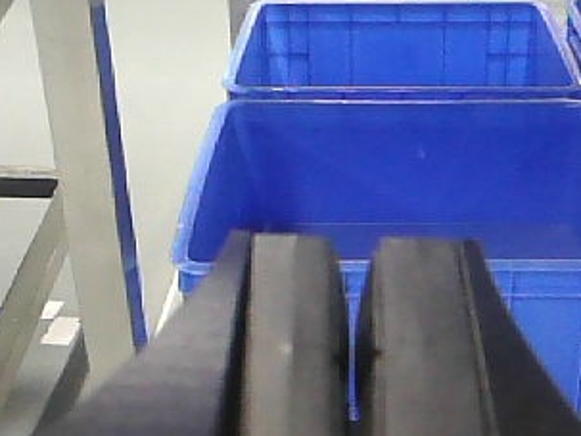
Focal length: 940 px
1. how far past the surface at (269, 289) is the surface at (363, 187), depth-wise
Around 936 mm
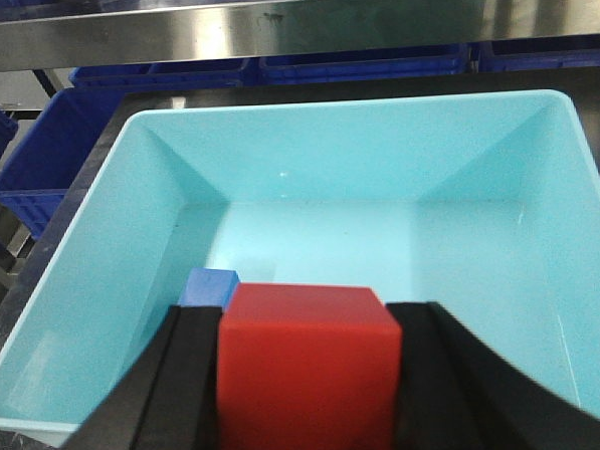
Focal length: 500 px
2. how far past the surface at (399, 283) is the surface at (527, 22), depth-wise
Around 88 mm
